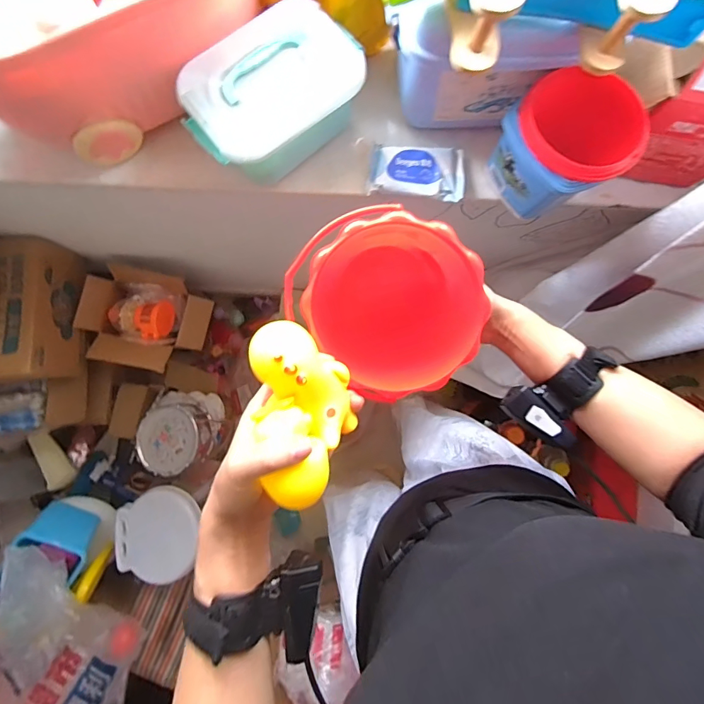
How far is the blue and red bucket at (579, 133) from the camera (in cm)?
50.2
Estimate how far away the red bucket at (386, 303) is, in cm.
39.3
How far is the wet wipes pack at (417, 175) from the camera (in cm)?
56.1
